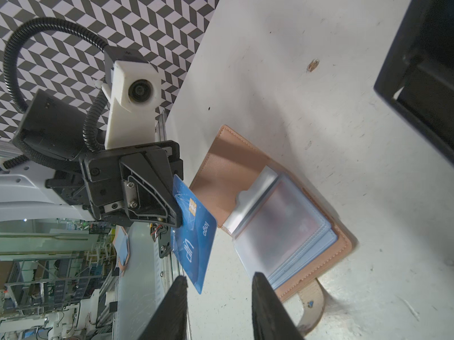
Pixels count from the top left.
Prompt: Are my fingertips within 93 mm of the blue VIP card located at (194, 235)? (Y/N)
Response: Y.

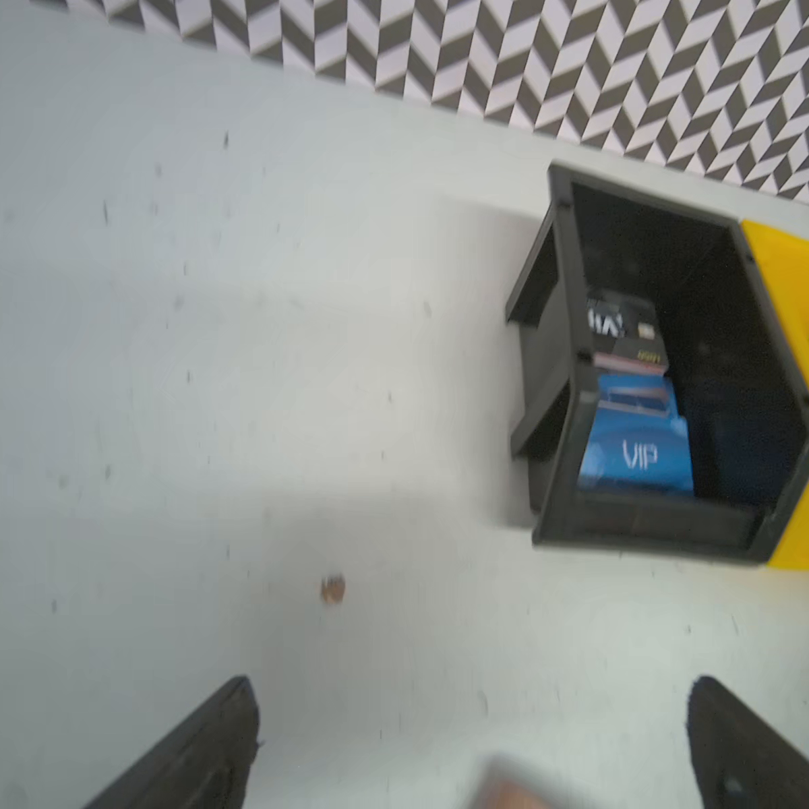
Prompt: Are my fingertips within 330 mm of the blue VIP card located at (639, 447)? (Y/N)
Response: Y.

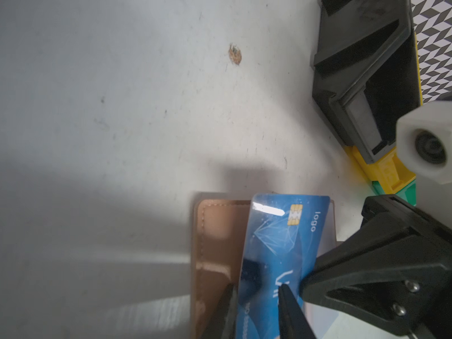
Prompt: Are my fingertips within 60 mm of the blue VIP card located at (286, 220)? (Y/N)
Response: Y.

